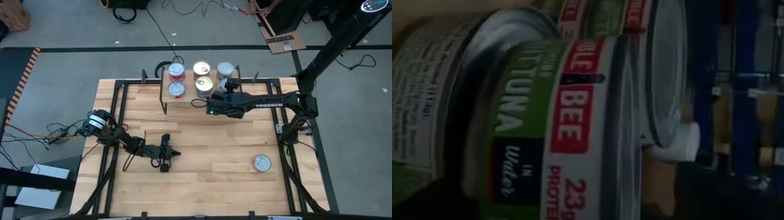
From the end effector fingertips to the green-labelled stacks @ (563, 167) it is 0.031 m.
